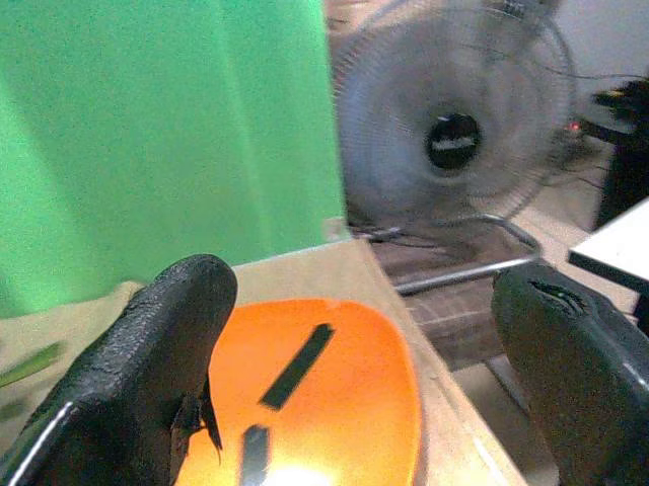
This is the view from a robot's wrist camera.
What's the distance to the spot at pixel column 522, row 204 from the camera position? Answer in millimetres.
765 millimetres.
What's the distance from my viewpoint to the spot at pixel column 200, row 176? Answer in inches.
15.2 inches.
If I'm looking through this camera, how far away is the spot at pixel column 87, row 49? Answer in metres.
0.322 metres.
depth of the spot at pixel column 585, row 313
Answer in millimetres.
71 millimetres.
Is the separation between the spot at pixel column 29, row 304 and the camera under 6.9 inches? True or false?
False.
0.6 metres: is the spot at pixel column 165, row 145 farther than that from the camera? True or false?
False.
